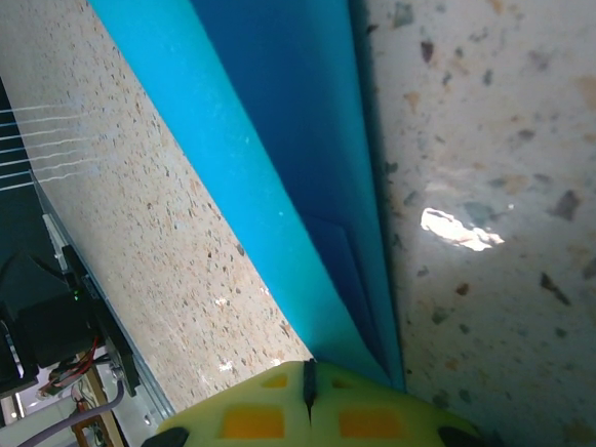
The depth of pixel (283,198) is 3 inches.
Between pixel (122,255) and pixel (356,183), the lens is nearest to pixel (356,183).
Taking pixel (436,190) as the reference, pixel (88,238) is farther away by 11 inches.
